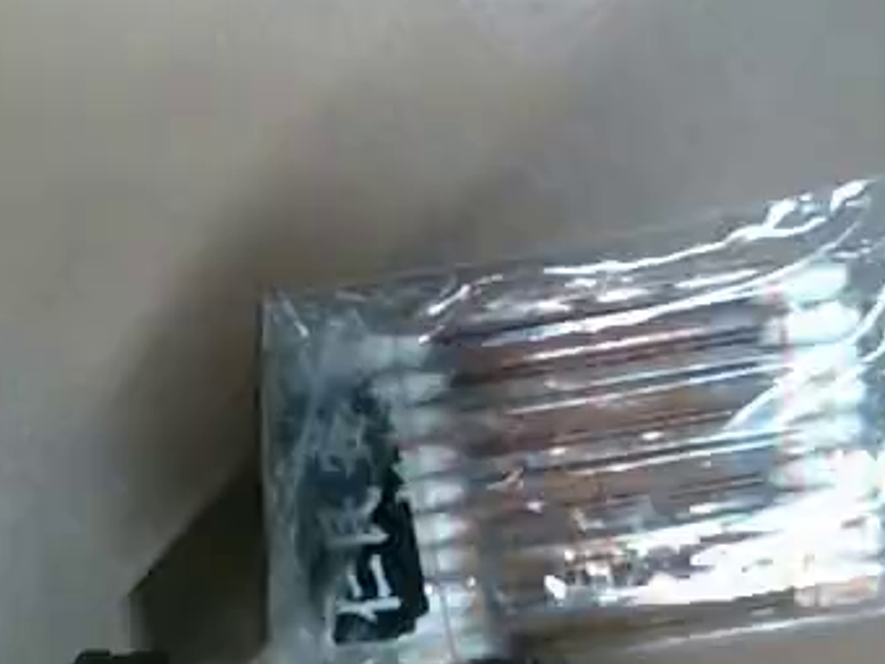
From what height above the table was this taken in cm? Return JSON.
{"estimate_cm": 15.6}
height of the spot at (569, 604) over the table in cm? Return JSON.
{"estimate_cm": 0.0}
